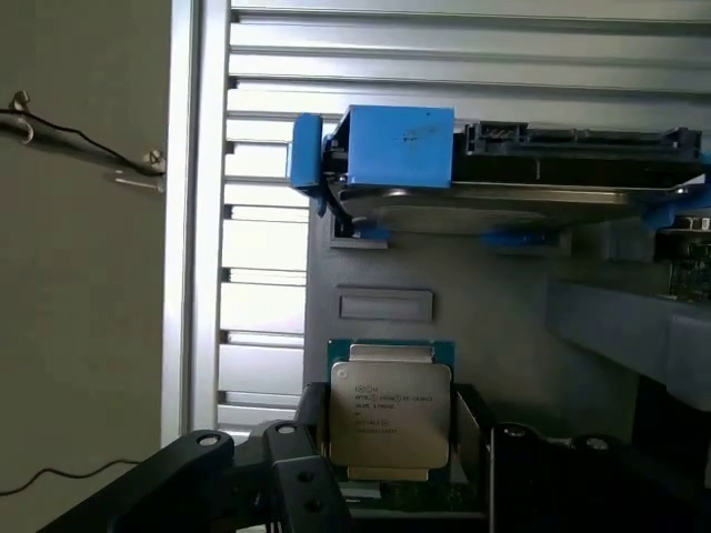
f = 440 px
[request] please estimate depth for the cpu at (389, 414)
[centimetres] A rough figure will do. Digits only.
[reply] 15
[request] Depth-wise, the grey fixture at (500, 334) or the spot at pixel (159, 269): which comes first?
[reply] grey fixture at (500, 334)
[request] Is the spot at pixel (37, 19) more in the foreground than the spot at pixel (568, 174)? Answer yes or no.
[reply] no
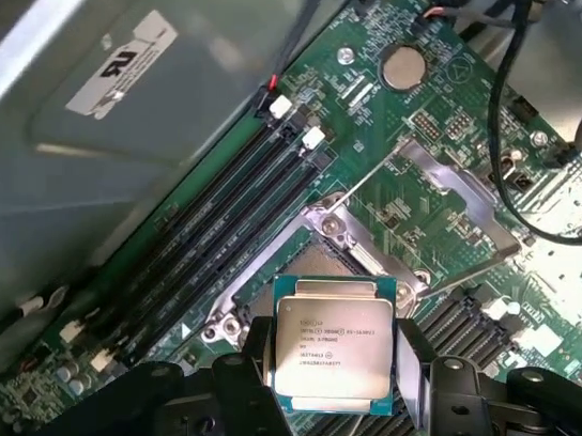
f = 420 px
[request] please estimate depth for the spot at pixel (65, 345)
[centimetres] A rough figure will do. Digits only.
[reply] 23
